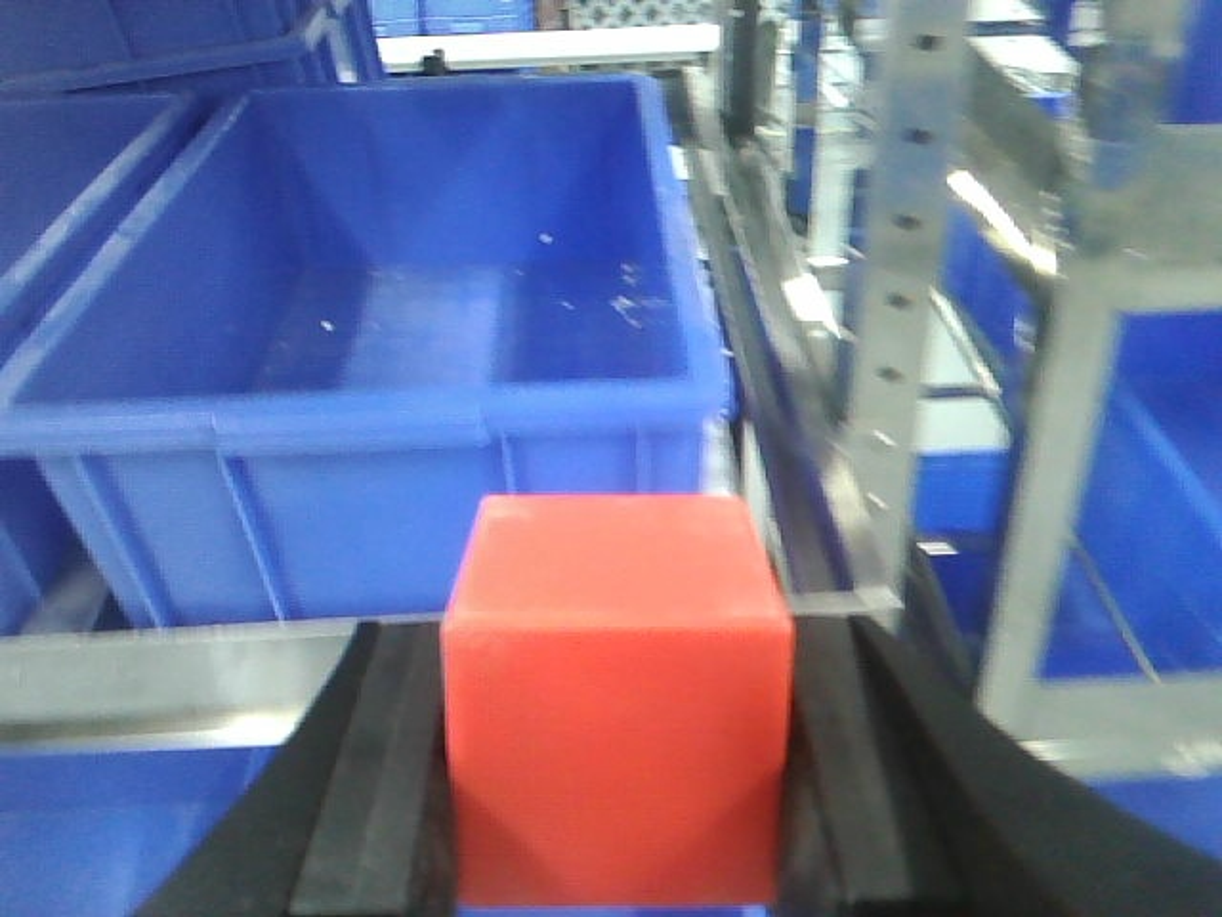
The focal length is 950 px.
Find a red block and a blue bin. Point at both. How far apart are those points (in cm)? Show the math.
Red block: at (617, 631), depth ≈ 8.7 cm
Blue bin: at (358, 333), depth ≈ 79.3 cm
Gap in the image plane ≈ 23.2 cm
Depth gap = 79.3 − 8.7 = 70.6 cm
Straight-line distance = √(gap in the image plane² + depth gap²) = √(23.2² + 70.6²) = 74.3 cm
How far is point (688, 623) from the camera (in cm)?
8.7
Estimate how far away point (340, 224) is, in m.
0.859
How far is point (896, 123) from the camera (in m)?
0.556
